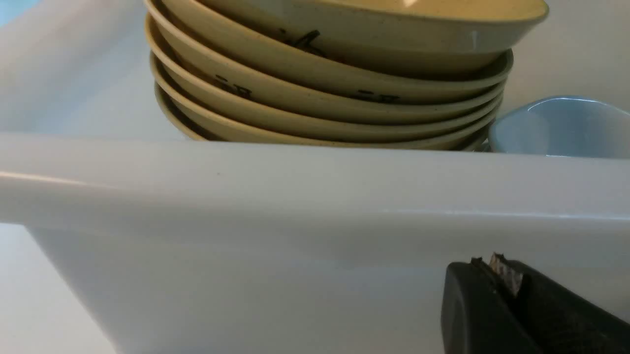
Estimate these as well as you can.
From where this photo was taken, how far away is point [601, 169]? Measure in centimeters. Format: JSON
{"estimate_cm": 12}
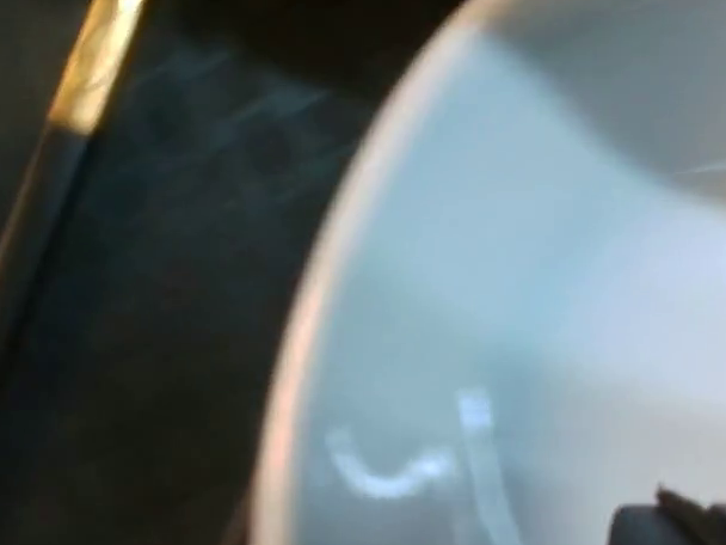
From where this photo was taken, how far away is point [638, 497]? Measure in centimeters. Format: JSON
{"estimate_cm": 15}
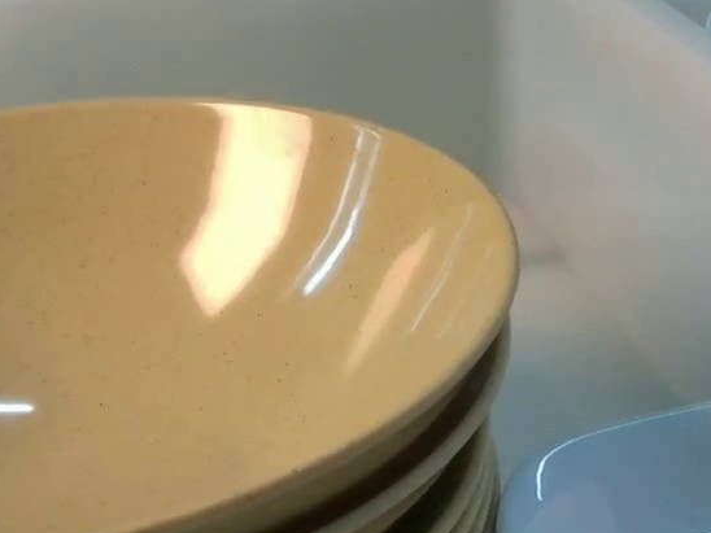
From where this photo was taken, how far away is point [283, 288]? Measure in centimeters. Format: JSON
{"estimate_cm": 37}
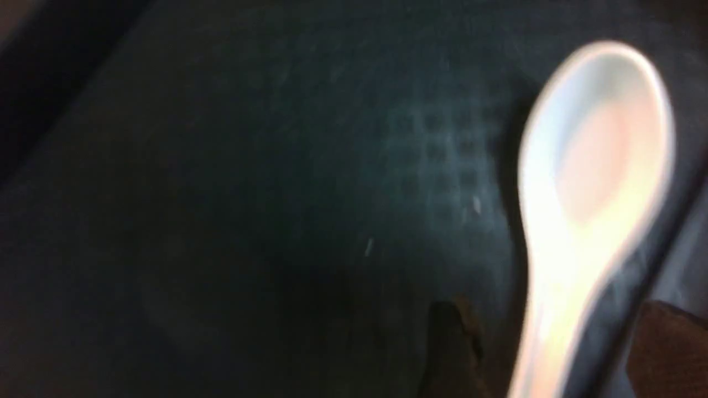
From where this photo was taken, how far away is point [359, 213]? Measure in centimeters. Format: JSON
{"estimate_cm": 19}
